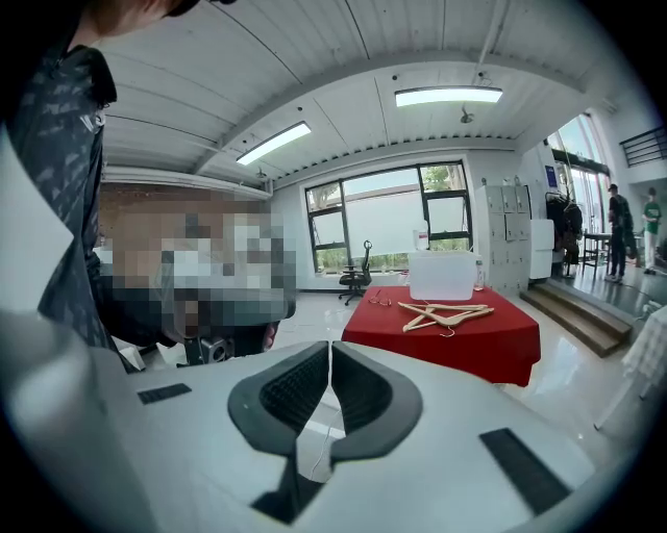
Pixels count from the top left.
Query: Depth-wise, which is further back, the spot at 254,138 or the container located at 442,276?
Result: spot at 254,138
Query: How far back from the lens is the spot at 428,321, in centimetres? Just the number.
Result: 58.8
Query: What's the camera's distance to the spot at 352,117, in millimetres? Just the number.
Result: 1838
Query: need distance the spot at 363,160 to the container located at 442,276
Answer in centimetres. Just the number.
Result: 307.3
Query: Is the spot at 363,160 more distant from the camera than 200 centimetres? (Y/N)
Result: Y.
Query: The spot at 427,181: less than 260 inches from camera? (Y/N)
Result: Y.
